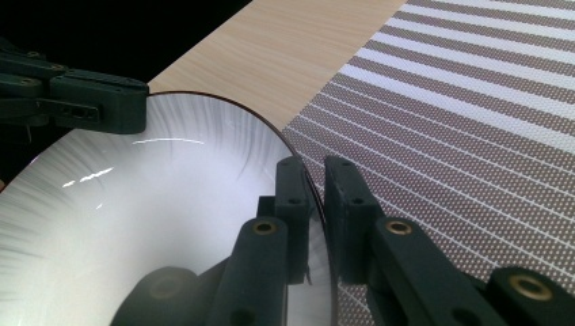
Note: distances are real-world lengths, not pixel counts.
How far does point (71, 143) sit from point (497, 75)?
0.268 m

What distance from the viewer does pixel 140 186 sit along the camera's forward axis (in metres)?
0.177

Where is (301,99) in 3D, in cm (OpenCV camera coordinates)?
(1.1, -4.7, 22.5)

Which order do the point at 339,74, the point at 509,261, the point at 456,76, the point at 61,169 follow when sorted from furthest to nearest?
the point at 339,74 → the point at 456,76 → the point at 61,169 → the point at 509,261

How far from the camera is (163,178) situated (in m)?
0.175

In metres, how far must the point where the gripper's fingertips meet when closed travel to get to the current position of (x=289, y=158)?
0.011

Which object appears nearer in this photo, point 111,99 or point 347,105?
point 111,99

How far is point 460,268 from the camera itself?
136 mm

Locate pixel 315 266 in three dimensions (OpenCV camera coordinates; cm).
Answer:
(0.9, 3.2, 9.1)

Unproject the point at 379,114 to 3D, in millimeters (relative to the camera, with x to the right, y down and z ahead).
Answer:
(62, -32, 198)

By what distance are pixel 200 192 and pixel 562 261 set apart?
0.177m

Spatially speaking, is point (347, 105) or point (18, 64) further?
point (347, 105)

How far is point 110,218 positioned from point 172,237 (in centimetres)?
4.2

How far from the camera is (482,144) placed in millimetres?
168

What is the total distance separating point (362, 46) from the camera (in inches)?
9.55

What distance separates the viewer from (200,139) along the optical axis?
16.7 centimetres

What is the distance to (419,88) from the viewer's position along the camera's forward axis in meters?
0.203

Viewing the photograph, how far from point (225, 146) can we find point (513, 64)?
19.5cm

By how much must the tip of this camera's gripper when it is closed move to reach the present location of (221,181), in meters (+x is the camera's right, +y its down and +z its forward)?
(-0.045, 0.004, 0.054)

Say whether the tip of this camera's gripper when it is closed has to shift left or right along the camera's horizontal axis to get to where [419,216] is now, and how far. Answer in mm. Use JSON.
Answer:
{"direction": "right", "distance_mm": 61}

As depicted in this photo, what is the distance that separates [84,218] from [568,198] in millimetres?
260

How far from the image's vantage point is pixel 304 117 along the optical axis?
0.214 m

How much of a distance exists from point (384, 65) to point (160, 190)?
0.595 ft

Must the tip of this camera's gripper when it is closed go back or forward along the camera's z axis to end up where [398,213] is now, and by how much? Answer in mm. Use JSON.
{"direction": "forward", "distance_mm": 45}

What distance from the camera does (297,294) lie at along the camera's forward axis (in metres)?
0.093

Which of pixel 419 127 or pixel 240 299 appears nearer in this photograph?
pixel 240 299

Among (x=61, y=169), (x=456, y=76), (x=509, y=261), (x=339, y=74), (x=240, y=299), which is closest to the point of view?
(x=240, y=299)
